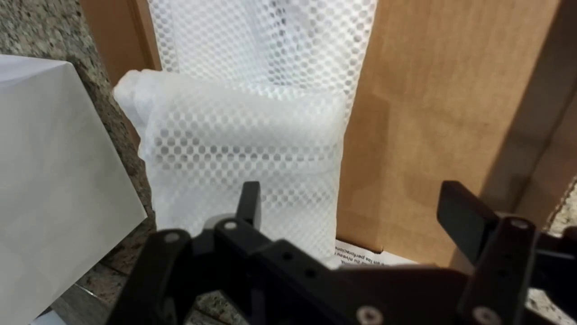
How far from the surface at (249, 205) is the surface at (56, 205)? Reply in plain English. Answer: I get 13.3 inches.
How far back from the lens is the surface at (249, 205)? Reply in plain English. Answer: It's about 5.2 inches away.
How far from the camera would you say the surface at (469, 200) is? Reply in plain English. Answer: About 5.4 inches from the camera.
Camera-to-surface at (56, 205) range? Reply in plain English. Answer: Maybe 14.4 inches.
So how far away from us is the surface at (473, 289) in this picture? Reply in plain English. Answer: Roughly 3.1 inches.
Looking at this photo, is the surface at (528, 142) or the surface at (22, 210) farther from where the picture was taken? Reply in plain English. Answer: It would be the surface at (22, 210).
